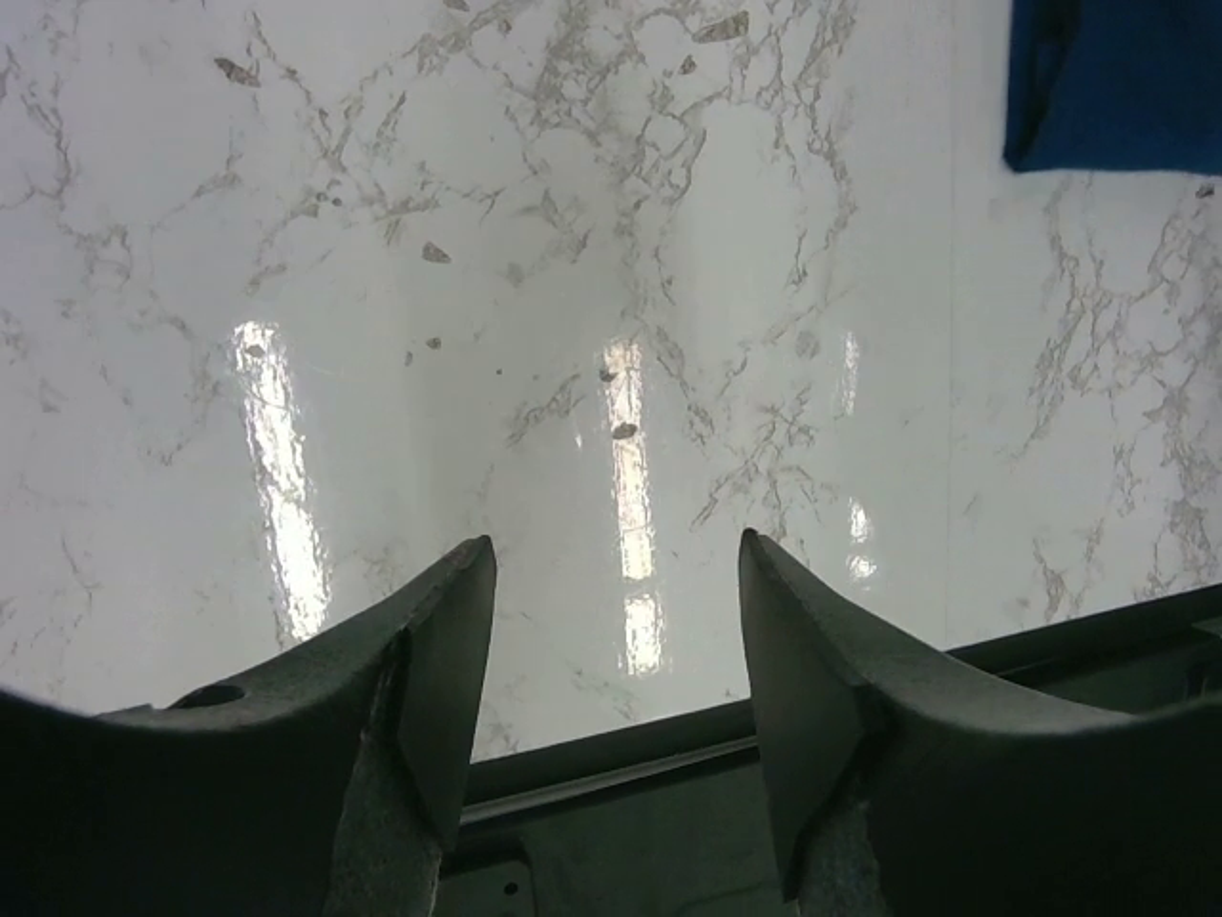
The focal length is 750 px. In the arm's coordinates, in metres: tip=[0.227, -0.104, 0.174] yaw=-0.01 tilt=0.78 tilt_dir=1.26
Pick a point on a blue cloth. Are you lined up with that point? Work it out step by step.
Blue cloth: at (1114, 77)
Spot straight below the gripper: (502, 453)
Gap right in the picture ≈ 0.291 m
Gap up in the picture ≈ 0.169 m
Picture right, in the arm's axes = (cos(yaw), sin(yaw)) = (cos(-0.01), sin(-0.01)) = (1.000, -0.010)
Picture up, in the arm's axes = (-sin(yaw), cos(yaw)) = (0.010, 1.000)
Move = gap right × picture right + gap up × picture up = 0.291 × (1.000, -0.010) + 0.169 × (0.010, 1.000) = (0.293, 0.166) m
Goal = tip + move = (0.227, -0.104) + (0.293, 0.166) = (0.520, 0.062) m
Length of the move = √(0.293² + 0.166²) = 0.337 m
Lined up (within 0.02 m)? 0.337 ≥ 0.02, so no
